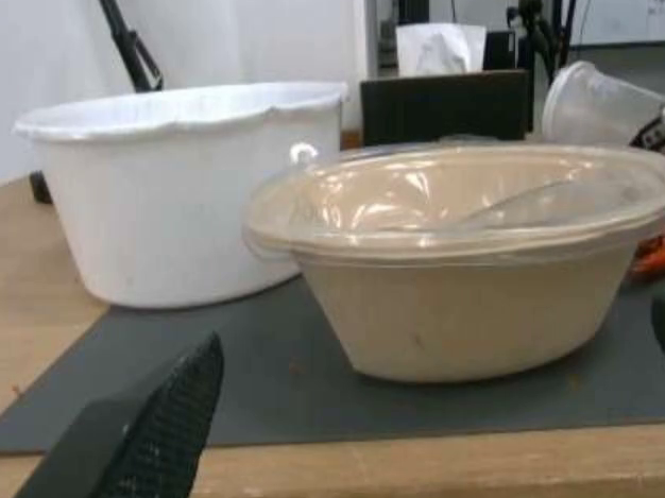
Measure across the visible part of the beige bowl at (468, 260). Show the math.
Real size ≈ 12.1 cm
Edge pixels: (462, 148), (476, 378)
Apparent size = √((476 − 462)² + (378 − 148)²) = 230 px
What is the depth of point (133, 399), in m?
0.090
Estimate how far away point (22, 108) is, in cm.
78.2
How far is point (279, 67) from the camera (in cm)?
74.8
